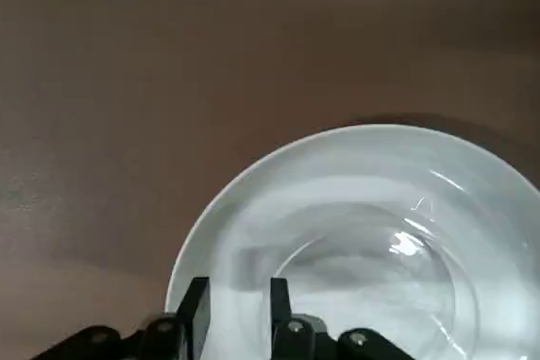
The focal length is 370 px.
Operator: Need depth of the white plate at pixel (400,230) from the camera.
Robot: 167 millimeters
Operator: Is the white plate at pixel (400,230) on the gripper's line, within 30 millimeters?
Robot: No
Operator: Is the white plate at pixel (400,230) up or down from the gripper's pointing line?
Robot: Up
